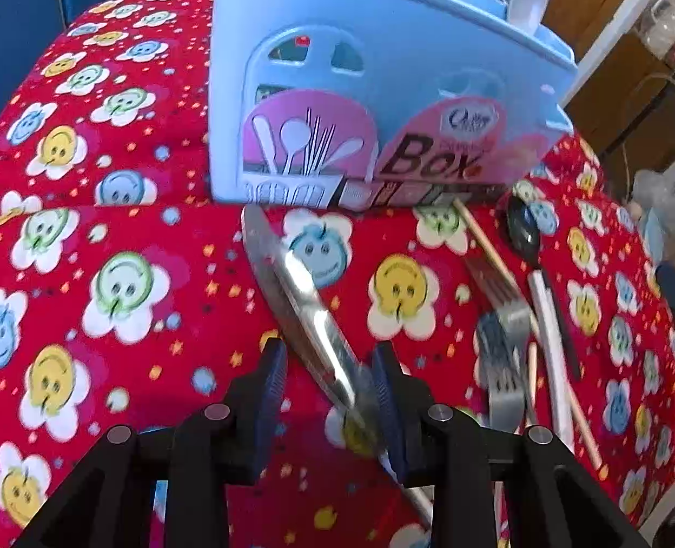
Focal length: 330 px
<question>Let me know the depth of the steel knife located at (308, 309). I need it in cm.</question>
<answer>13.0 cm.</answer>
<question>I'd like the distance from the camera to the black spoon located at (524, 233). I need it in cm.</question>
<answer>The depth is 17.5 cm.</answer>
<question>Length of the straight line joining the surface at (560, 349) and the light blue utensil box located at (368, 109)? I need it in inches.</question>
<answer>About 5.9 in.</answer>
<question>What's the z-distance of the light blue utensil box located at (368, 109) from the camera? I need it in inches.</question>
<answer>The camera is 4.2 in from the light blue utensil box located at (368, 109).</answer>
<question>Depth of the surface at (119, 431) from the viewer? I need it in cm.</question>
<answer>It's 6.7 cm away.</answer>
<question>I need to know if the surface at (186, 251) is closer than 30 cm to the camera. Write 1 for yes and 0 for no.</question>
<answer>1</answer>
